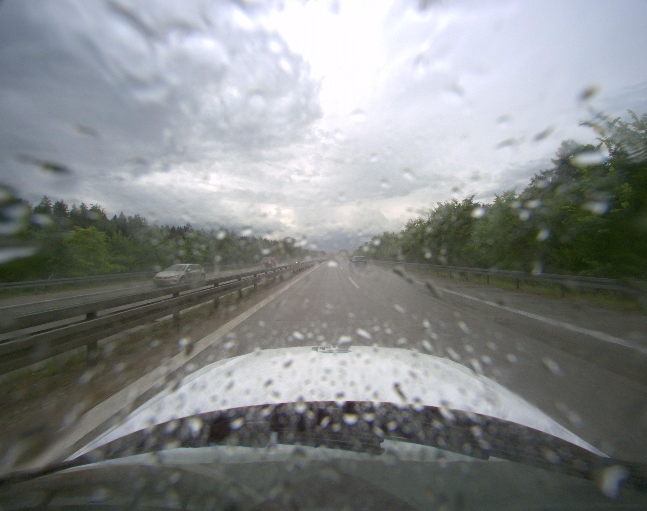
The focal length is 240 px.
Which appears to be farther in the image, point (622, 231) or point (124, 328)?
point (622, 231)

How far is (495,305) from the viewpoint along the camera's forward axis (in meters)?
6.98

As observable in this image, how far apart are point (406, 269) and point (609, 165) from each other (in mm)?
16939

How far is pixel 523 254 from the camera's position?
1388 cm

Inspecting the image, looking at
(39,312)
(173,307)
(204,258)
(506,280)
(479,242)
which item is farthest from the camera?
(204,258)

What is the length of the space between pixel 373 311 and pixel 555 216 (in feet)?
36.7

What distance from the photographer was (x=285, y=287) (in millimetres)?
12452

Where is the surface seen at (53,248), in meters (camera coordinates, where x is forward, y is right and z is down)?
(16.77, -19.01, -0.37)

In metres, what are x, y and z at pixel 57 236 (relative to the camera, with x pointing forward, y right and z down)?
(16.95, -18.92, -1.19)

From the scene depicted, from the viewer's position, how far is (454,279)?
1528 centimetres

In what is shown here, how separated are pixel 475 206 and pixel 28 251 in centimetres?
3236

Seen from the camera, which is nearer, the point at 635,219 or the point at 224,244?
the point at 635,219

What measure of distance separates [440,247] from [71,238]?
31.1 m

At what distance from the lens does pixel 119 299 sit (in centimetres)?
414

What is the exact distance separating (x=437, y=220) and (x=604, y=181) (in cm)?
1521

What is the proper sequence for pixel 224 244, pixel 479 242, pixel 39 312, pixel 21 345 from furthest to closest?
pixel 224 244
pixel 479 242
pixel 39 312
pixel 21 345

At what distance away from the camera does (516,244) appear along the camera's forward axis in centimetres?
1428

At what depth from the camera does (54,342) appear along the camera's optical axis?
2.99 m

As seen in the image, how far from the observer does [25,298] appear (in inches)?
484

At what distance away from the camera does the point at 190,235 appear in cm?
3414

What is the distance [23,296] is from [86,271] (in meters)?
6.99

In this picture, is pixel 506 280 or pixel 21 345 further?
pixel 506 280

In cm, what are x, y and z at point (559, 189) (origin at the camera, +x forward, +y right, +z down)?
(1167, 1117, -307)
